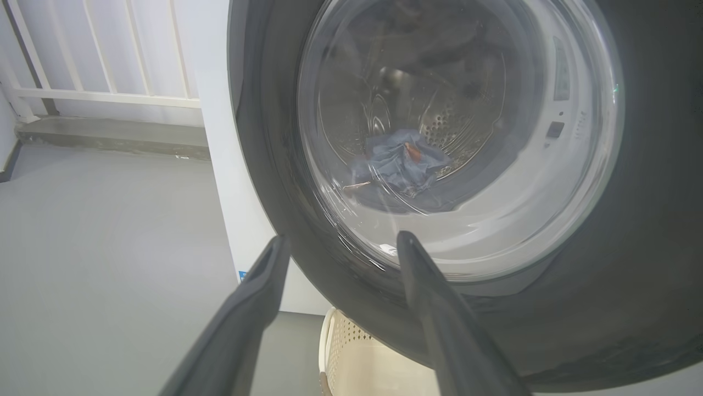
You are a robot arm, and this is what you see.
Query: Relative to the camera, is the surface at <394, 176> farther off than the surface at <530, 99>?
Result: yes
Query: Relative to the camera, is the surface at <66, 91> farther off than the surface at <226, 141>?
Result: yes
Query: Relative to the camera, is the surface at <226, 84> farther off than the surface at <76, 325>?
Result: no
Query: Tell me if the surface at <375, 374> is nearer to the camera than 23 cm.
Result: no
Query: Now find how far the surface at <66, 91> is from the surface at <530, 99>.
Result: about 171.3 cm
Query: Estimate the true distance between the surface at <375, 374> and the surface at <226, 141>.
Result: about 50.5 cm
